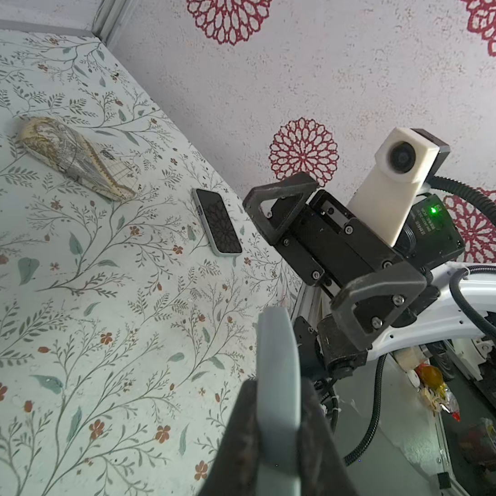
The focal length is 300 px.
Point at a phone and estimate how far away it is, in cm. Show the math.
Location: (212, 211)
Edges: (204, 189), (229, 255)
Apparent size = √((229 - 204)² + (255 - 189)²) = 71 px
Actual size ≈ 14.1 cm
Depth = focal length × actual size / apparent size = 300 × 14.1 / 71 = 59.6 cm
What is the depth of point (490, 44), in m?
0.561
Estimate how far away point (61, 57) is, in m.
0.560
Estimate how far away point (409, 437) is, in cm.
68.8
